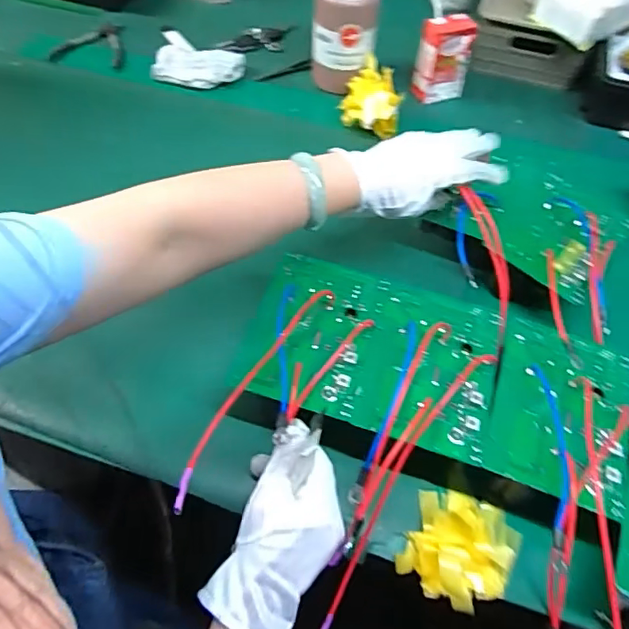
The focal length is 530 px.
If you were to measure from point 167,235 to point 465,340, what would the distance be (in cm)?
27.5

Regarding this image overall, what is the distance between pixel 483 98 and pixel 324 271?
19.25 inches

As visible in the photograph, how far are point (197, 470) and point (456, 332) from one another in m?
0.26

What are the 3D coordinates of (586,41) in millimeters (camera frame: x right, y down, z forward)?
(378, -379, 730)

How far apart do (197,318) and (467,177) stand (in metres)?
0.30

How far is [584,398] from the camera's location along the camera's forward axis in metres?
0.45

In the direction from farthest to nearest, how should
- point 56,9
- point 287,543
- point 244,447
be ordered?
point 56,9 → point 244,447 → point 287,543

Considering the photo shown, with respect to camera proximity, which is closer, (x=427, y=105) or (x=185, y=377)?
(x=185, y=377)

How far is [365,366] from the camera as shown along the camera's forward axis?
45.6 centimetres

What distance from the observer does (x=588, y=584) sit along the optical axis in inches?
15.97

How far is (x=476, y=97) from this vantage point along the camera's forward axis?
819mm

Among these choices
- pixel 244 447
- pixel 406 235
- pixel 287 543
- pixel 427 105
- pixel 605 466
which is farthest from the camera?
pixel 427 105

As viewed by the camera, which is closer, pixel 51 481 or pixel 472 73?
pixel 51 481

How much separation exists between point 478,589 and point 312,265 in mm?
311

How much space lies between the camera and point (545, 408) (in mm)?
442

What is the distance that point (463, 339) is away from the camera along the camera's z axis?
0.48 meters

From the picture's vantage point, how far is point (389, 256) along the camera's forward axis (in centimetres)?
60.4

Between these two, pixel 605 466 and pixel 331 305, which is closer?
pixel 605 466

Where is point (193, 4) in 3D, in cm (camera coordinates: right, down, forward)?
(-21.0, -54.1, 92.2)

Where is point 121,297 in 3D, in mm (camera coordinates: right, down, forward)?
(-140, -12, 386)

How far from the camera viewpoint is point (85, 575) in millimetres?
502

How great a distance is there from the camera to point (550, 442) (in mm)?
423

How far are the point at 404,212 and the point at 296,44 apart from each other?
1.618ft
